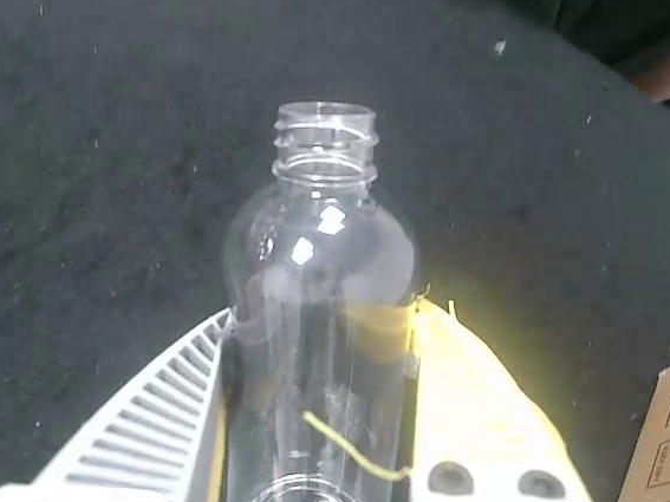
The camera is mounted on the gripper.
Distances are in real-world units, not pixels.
d(the spot at (2,138), the spot at (66,178)): 3.5 centimeters
deeper object, the spot at (2,138) vs the spot at (636,293): The spot at (636,293)
distance camera to the spot at (603,170): 31.7 centimeters
the spot at (66,178) range from camera: 22.8 centimeters
farthest of the spot at (593,79) and the spot at (326,93): The spot at (593,79)
the spot at (151,6) z distance from camera: 29.5 centimeters
dist the spot at (603,170) to the spot at (151,6): 27.4 centimeters
